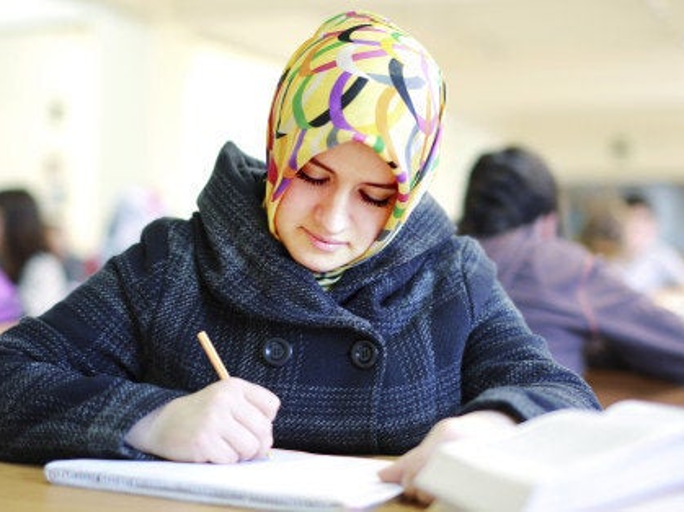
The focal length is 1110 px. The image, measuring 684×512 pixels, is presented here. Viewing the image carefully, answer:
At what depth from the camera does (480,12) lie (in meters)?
8.35

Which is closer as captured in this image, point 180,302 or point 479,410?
point 479,410

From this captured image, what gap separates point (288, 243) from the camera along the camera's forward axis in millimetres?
1149

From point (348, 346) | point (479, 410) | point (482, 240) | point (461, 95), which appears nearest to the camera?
point (479, 410)

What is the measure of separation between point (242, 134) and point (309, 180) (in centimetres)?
867

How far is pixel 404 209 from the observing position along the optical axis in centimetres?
112

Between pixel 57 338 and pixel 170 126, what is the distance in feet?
22.5

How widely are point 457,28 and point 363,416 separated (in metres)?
8.38

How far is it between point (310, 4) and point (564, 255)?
5443 mm

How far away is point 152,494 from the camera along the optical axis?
2.92ft

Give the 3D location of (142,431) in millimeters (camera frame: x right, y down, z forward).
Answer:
(-180, 159, 997)

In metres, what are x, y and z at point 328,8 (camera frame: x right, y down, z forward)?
(-0.09, -1.72, 7.69)

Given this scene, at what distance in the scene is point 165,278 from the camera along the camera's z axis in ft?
3.89

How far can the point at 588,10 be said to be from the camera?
27.0 feet

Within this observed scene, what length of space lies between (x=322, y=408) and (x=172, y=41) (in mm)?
7221

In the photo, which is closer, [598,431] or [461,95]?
[598,431]

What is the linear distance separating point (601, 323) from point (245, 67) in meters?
7.90

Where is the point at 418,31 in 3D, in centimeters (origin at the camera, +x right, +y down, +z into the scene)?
(64, -188, 925)

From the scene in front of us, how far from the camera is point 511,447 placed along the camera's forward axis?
0.76m

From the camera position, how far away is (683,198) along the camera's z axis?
52.0ft

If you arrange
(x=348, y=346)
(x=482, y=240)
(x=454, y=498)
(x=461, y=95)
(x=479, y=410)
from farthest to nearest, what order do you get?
(x=461, y=95)
(x=482, y=240)
(x=348, y=346)
(x=479, y=410)
(x=454, y=498)

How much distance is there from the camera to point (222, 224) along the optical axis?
1199 mm

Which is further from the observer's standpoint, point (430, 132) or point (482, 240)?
point (482, 240)
